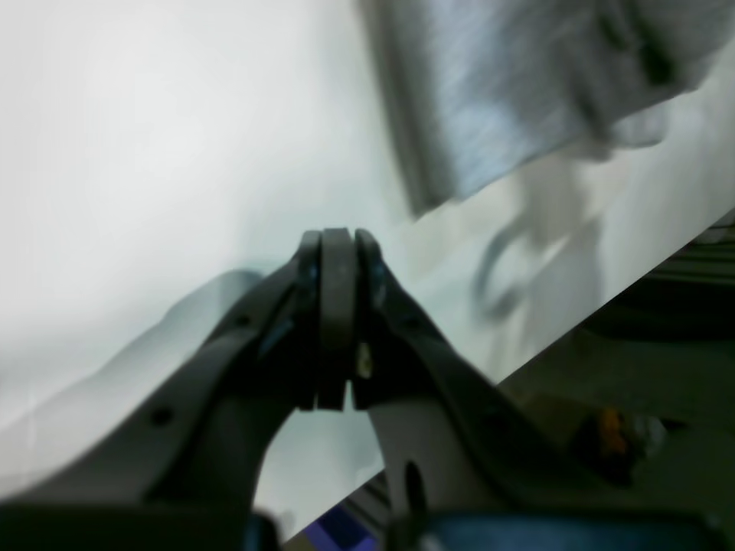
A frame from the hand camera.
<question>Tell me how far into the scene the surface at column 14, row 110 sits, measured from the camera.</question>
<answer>Around 10.8 cm.</answer>
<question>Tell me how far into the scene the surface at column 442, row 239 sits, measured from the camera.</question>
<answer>Around 20.9 cm.</answer>
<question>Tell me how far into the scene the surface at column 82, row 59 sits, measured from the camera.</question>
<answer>Around 11.6 cm.</answer>
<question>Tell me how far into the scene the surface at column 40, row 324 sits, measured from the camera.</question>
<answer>Around 11.5 cm.</answer>
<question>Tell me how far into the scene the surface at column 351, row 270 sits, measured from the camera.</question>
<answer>Around 10.1 cm.</answer>
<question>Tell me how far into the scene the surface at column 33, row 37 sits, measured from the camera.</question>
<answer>Around 10.9 cm.</answer>
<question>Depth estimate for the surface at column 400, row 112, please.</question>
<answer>Around 18.7 cm.</answer>
